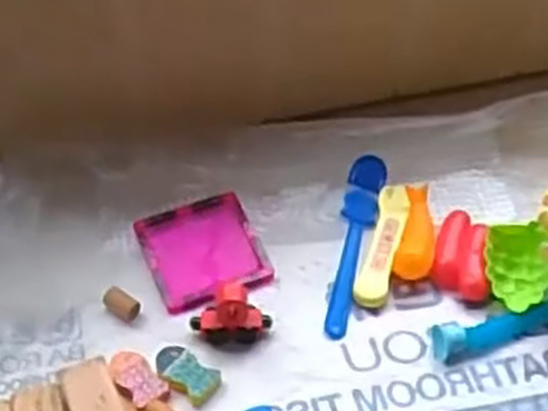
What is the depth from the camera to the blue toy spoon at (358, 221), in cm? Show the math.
Edge pixels: (373, 154), (328, 337)
Real size across the line of sight: about 12.5 cm
Size in pixels = sqrt((373 - 328)^2 + (337 - 154)^2) = 188 px
Focal length: about 950 px
Distance from the camera = focal length * real size / size in pixels = 950 * 12.5 / 188 = 63.2 cm
